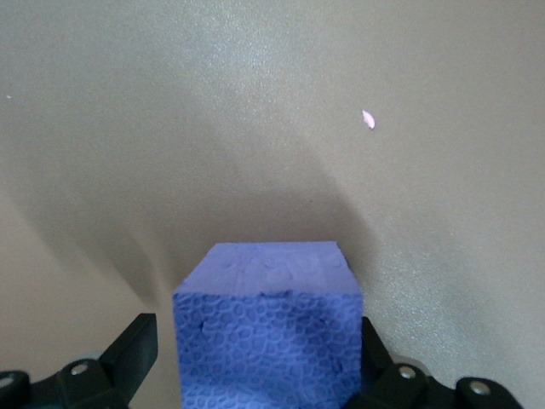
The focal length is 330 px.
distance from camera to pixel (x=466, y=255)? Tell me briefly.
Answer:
Pixel (x=466, y=255) sits about 15.5 cm away.
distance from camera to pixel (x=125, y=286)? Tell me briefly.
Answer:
Pixel (x=125, y=286) sits about 17.0 cm away.
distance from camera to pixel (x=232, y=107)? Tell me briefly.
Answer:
Pixel (x=232, y=107) sits about 15.2 cm away.
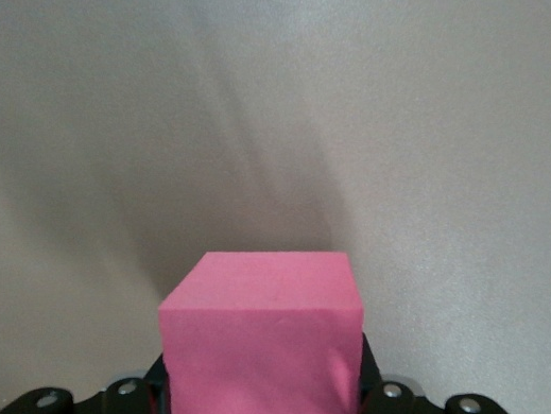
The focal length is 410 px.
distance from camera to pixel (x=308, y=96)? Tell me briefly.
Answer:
Pixel (x=308, y=96) sits about 17.5 cm away.
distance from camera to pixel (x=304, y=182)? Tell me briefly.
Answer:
Pixel (x=304, y=182) sits about 18.0 cm away.
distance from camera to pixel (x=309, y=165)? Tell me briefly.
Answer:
Pixel (x=309, y=165) sits about 17.9 cm away.
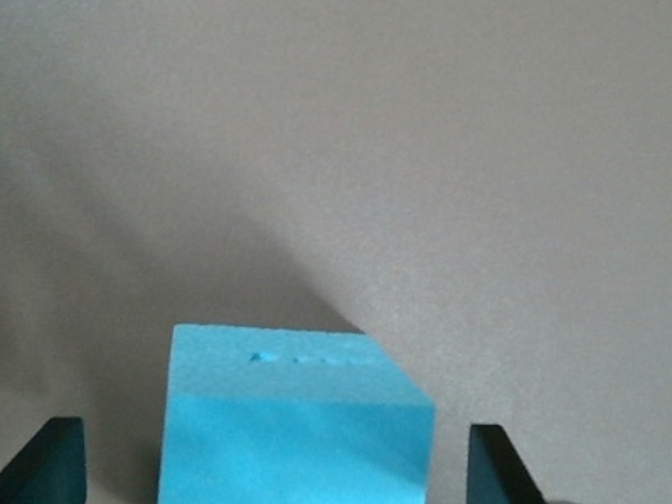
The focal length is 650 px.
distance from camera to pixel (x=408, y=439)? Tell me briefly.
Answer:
Pixel (x=408, y=439) sits about 13.6 cm away.
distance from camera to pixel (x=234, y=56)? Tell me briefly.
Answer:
Pixel (x=234, y=56) sits about 18.1 cm away.
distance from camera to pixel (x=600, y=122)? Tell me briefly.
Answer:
Pixel (x=600, y=122) sits about 20.8 cm away.
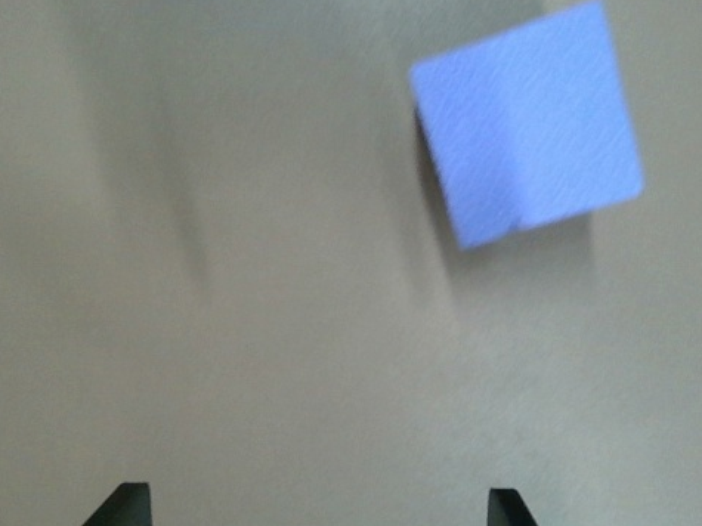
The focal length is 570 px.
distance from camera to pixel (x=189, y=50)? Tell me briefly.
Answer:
Pixel (x=189, y=50) sits about 24.8 cm away.
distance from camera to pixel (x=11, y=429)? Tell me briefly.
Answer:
Pixel (x=11, y=429) sits about 28.4 cm away.
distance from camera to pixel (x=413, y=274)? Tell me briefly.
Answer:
Pixel (x=413, y=274) sits about 25.0 cm away.
